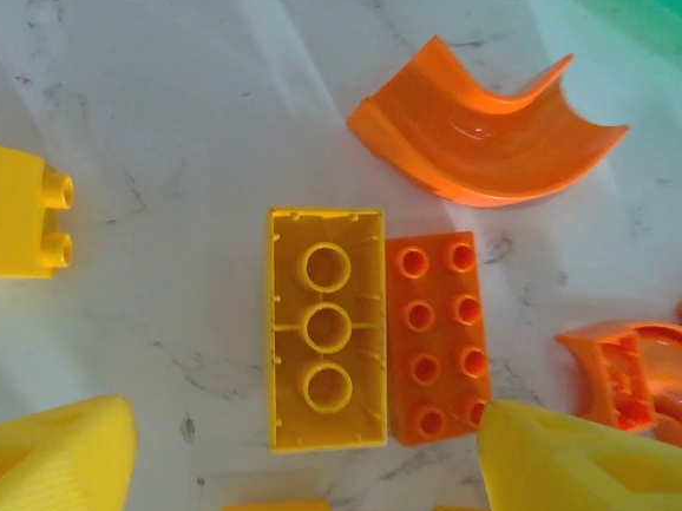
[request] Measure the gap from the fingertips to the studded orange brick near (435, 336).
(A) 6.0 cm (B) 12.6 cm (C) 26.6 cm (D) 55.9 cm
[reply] A
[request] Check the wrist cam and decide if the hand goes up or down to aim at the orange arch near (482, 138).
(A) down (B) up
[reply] B
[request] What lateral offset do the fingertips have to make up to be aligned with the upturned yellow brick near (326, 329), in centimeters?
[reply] 0.5 cm to the right
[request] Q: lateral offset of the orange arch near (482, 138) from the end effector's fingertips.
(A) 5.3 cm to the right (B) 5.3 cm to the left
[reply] A
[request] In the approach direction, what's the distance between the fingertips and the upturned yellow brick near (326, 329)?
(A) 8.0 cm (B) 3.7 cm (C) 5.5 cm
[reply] B
